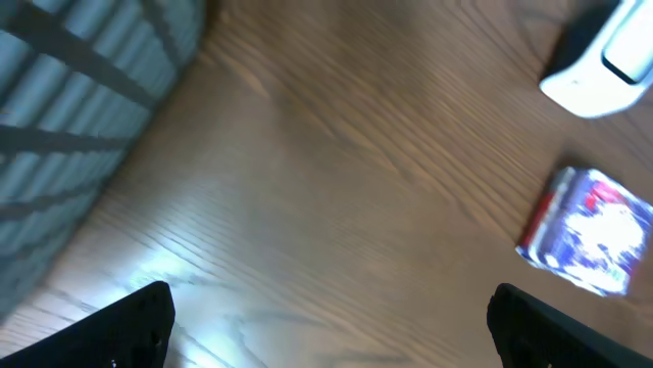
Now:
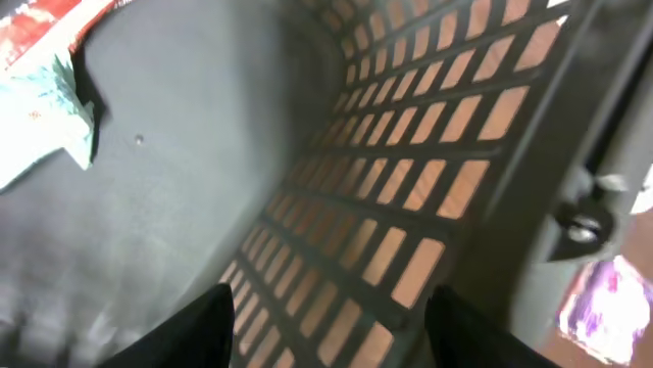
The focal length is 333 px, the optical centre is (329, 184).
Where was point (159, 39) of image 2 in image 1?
out of view
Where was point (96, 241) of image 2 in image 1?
out of view
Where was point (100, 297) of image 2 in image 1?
out of view
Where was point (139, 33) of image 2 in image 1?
out of view
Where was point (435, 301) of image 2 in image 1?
on the gripper
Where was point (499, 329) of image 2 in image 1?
on the gripper
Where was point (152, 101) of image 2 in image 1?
out of view
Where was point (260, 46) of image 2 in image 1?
out of view
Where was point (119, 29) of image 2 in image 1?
out of view
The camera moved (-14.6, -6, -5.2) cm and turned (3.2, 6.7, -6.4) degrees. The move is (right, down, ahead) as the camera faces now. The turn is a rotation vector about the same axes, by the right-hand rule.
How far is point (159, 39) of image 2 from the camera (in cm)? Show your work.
In image 1: out of view, so can't triangulate
Estimated depth: about 26.2 cm
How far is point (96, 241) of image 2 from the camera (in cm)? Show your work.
In image 1: out of view, so can't triangulate
Estimated depth: about 25.2 cm
